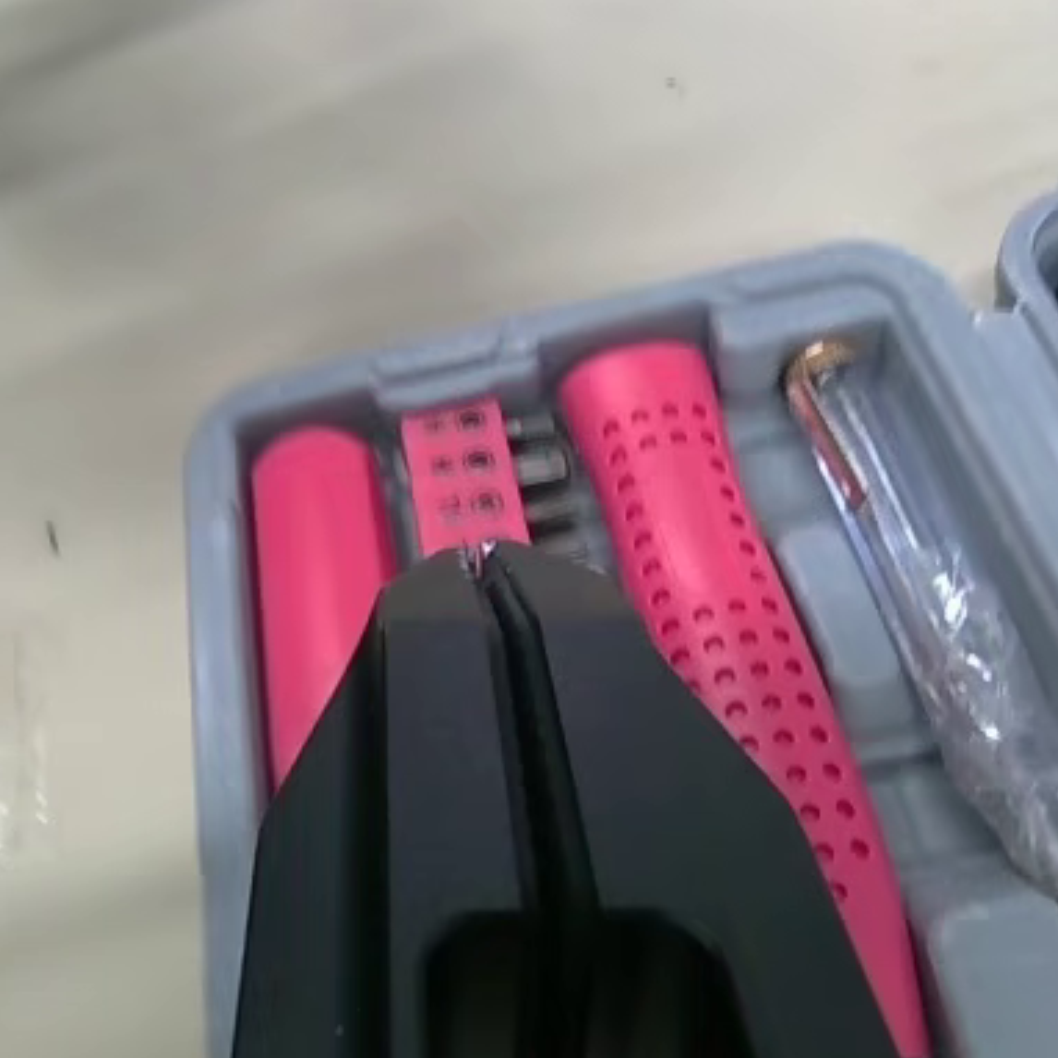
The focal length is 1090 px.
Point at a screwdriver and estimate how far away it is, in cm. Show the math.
Position in the image: (1012, 760)
Endpoints: (948, 770), (1054, 716)
Apparent span = √((1054 − 948)² + (770 − 716)²) = 119 px
Actual span ≈ 1.5 cm
Distance = focal length × actual span ÷ apparent span = 1090 × 1.5 ÷ 119 = 13.7 cm
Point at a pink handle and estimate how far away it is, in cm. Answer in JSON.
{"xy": [641, 405], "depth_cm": 16.3}
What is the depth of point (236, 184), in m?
0.234
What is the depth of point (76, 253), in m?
0.233
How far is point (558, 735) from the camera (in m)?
0.068
